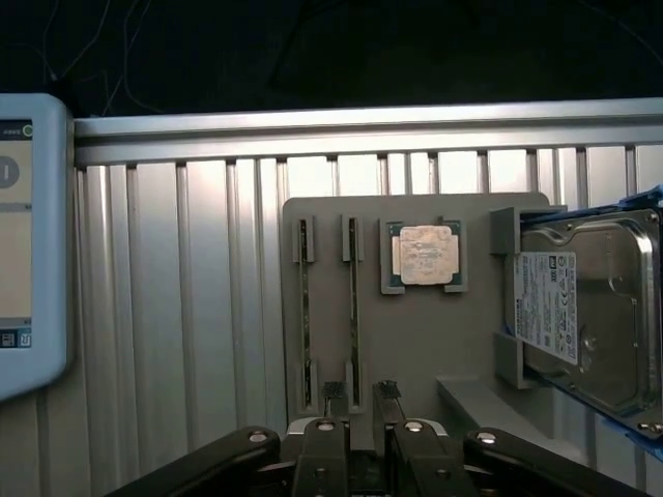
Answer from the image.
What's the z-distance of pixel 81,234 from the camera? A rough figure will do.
about 0.32 m
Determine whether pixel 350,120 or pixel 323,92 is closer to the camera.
pixel 350,120
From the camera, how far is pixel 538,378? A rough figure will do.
about 0.28 m
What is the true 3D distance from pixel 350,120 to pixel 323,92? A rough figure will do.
about 0.87 m
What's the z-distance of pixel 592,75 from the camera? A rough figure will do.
about 1.16 m
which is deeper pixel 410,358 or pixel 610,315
pixel 410,358
